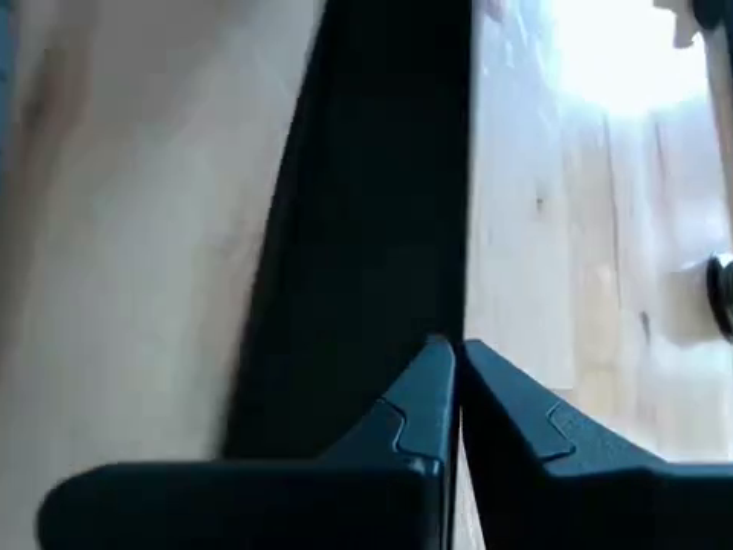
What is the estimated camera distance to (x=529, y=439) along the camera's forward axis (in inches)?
2.43

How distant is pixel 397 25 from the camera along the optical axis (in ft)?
0.650

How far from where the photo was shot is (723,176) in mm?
378

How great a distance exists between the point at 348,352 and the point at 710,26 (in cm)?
49.9

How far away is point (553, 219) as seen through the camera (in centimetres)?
24.0

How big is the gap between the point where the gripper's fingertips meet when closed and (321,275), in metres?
0.066

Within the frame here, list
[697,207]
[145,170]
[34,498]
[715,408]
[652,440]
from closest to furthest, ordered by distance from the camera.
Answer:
1. [34,498]
2. [145,170]
3. [652,440]
4. [715,408]
5. [697,207]

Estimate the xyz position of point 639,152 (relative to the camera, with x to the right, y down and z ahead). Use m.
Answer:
(0.176, -0.080, 0.305)

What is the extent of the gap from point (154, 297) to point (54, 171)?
3.9 cm

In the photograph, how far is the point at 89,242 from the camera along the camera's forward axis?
132 millimetres

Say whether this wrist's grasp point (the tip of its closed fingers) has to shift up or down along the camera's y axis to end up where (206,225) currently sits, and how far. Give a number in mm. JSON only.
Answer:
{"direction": "up", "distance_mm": 33}

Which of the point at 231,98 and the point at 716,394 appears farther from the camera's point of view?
the point at 716,394

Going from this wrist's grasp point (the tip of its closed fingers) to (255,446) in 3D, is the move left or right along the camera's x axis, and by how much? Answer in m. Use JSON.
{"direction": "left", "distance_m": 0.051}

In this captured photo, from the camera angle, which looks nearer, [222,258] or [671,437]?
[222,258]

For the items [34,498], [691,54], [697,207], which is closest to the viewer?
[34,498]

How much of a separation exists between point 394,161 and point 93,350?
108mm

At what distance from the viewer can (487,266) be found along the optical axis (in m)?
0.208

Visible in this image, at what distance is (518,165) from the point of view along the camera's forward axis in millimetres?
233

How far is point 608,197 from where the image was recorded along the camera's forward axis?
273 mm

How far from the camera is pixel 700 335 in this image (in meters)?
0.304

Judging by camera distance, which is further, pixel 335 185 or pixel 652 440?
pixel 652 440

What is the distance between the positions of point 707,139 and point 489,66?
25.8cm

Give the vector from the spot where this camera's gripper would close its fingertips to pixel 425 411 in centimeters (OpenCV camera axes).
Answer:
(-1.2, 0.1, -3.8)

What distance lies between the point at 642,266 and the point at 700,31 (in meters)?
0.287

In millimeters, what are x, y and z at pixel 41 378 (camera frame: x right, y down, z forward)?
(-75, 24, 122)

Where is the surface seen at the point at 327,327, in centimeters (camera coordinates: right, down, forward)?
(-1.1, 1.6, 15.4)

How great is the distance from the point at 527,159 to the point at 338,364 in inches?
5.91
